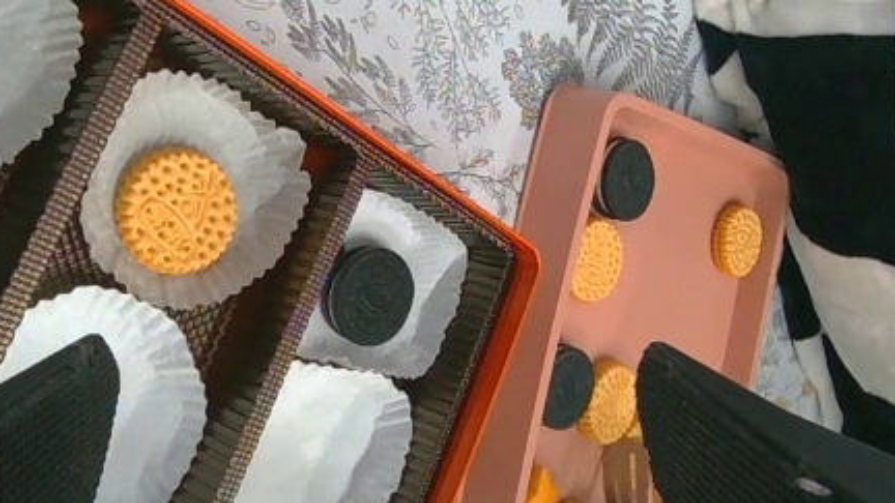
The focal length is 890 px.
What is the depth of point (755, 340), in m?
0.606
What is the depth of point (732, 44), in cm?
57.5
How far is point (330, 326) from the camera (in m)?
0.405
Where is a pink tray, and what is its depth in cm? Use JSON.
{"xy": [682, 305], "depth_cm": 57.3}
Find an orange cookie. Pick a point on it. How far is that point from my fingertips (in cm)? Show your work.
Where the fingertips would meet: at (379, 354), depth: about 14.9 cm
Orange cookie: at (177, 212), depth: about 33.6 cm
Ahead = object depth - fingertip depth = 33.6 - 14.9 = 18.7 cm
Right of the fingertips: about -7.9 cm
Down from the fingertips: about -3.0 cm
Total distance = sqrt(ahead^2 + right^2 + down^2) = sqrt(18.7^2 + (-7.9)^2 + (-3.0)^2) = 20.5 cm
